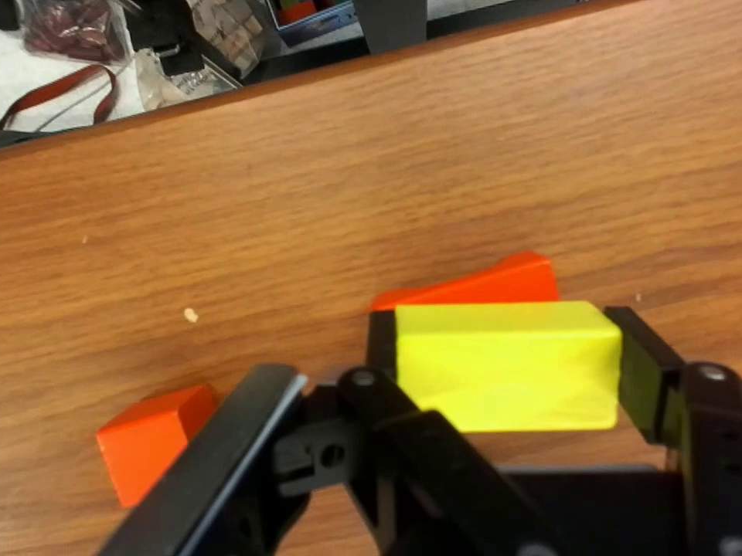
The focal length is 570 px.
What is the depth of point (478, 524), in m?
0.073
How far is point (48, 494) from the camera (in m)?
0.224
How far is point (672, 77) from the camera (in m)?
0.195
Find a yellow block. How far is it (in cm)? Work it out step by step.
Location: (507, 365)
Endpoints: (508, 303), (510, 430)
Apparent size = sqrt((510 - 508)^2 + (430 - 303)^2) = 127 px
Real size ≈ 3.6 cm
Distance = focal length * real size / apparent size = 570 * 3.6 / 127 = 16.2 cm
